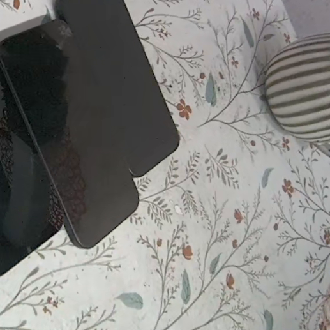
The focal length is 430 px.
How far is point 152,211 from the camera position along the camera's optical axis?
368 millimetres

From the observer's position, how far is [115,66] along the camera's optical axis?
347 millimetres

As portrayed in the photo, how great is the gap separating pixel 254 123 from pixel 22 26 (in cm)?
28.6

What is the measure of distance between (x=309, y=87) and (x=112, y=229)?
0.262 m

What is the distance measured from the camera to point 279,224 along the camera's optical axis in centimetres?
50.7

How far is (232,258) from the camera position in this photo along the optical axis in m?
0.437

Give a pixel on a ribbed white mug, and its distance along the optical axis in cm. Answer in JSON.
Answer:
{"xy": [324, 91], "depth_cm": 48.4}

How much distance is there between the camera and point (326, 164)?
0.610 m

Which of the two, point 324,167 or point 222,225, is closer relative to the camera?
point 222,225

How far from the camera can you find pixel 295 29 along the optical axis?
2.238ft

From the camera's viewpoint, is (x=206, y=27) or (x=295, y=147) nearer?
(x=206, y=27)

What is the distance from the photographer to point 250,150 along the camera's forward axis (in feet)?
1.620

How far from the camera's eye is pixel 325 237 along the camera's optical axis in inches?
22.58

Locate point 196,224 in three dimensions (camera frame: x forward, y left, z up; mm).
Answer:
(406, -20, -46)

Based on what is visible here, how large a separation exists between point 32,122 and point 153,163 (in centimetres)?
11.8

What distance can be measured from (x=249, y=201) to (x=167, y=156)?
12.3 centimetres

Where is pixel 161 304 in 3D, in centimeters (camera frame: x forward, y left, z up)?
(35.8, 0.8, -9.7)

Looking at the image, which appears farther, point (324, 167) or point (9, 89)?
point (324, 167)
